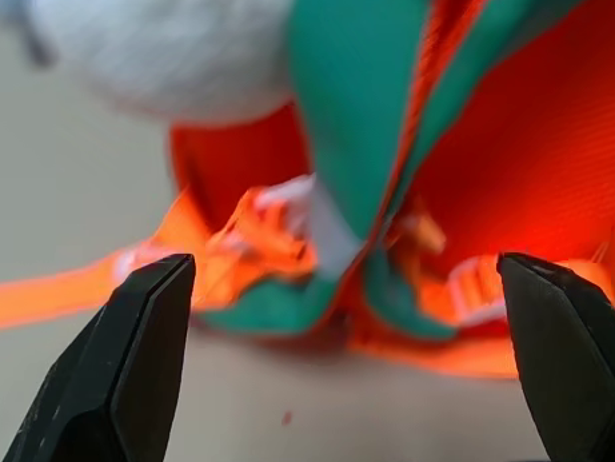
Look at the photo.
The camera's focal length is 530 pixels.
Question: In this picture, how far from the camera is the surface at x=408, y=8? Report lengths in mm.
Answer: It's roughly 125 mm from the lens.

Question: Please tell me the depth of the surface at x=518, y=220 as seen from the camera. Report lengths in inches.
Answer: 7.9 in or so.

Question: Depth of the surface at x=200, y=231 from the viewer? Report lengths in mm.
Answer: It's 233 mm away.

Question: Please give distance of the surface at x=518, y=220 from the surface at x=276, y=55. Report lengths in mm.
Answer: About 113 mm, straight-line.

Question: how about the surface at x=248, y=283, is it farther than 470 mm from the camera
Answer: no

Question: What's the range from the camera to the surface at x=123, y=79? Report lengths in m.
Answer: Looks like 0.155 m.

